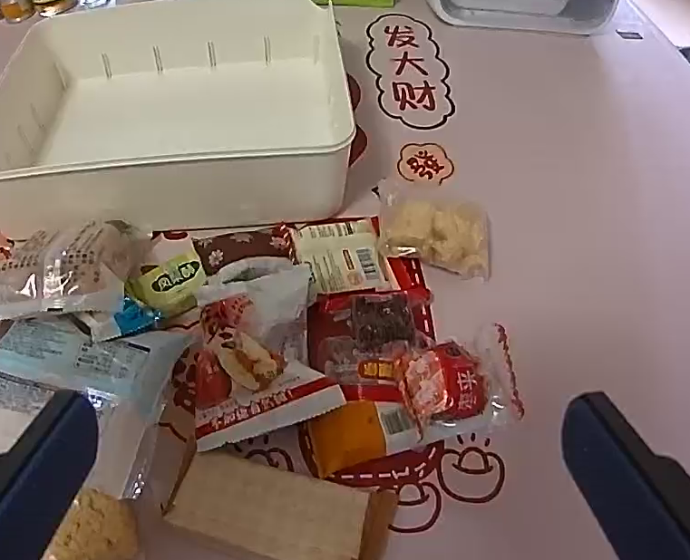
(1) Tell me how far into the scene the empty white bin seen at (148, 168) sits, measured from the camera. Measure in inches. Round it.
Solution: 14 inches.
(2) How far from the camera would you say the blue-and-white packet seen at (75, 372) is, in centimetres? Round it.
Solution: 30 centimetres.
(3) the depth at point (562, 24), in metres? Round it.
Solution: 0.61 metres.
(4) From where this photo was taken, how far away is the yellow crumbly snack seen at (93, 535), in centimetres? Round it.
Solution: 26 centimetres.
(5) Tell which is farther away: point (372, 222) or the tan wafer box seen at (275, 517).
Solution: Point (372, 222).
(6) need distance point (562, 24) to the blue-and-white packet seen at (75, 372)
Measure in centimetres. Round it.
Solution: 65 centimetres.
